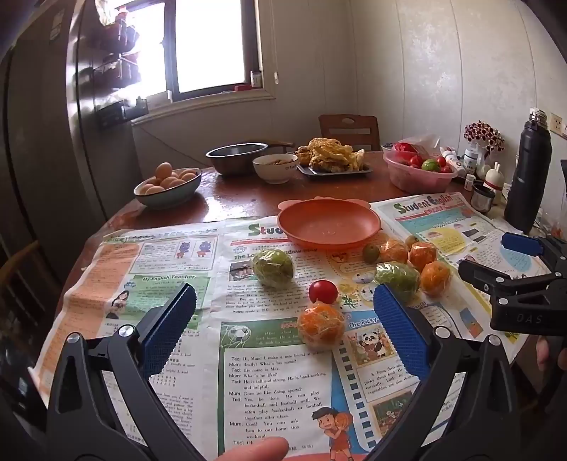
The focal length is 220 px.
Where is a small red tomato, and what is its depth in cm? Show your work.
Pixel: (321, 290)
Edge pixels: (308, 290), (338, 293)
Span in the image = sqrt((338 - 308)^2 + (293 - 290)^2) = 30 px
Real span ≈ 3.1 cm
Depth = focal length * real span / span in the image = 220 * 3.1 / 30 = 22.7 cm
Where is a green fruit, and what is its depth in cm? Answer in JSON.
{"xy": [430, 165], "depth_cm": 41.2}
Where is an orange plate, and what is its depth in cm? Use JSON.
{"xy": [321, 223], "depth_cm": 35.7}
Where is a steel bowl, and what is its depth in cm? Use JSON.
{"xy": [231, 160], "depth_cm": 56.4}
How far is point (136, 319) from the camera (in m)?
0.194
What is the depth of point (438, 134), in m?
0.823
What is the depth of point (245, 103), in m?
1.178
